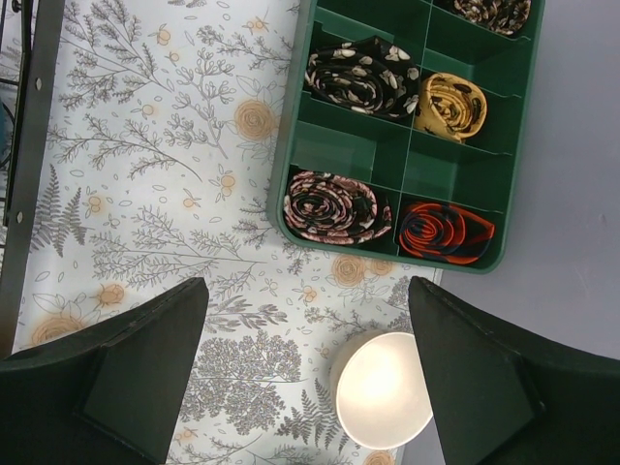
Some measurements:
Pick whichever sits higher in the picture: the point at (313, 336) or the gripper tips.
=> The gripper tips.
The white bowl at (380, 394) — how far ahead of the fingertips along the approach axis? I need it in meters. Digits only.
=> 0.054
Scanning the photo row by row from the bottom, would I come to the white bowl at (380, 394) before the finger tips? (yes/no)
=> Yes.
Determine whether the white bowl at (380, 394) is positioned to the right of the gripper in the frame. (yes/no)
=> Yes.
